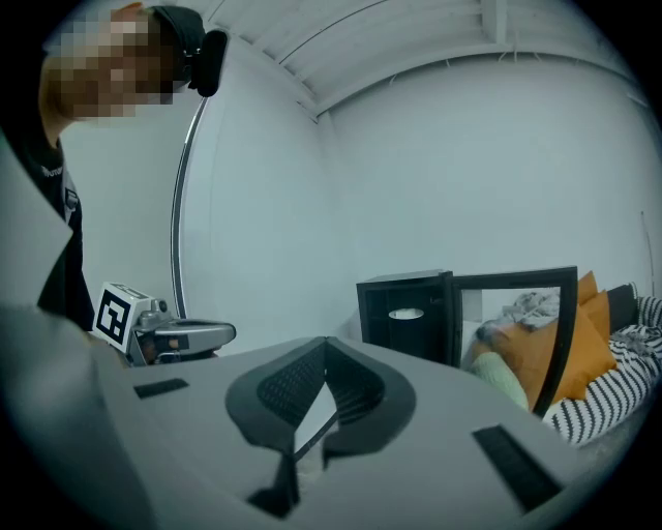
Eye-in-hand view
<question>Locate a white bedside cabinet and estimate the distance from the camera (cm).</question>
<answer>I can't find the white bedside cabinet in this picture.</answer>
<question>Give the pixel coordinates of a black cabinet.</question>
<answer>(405, 317)</answer>
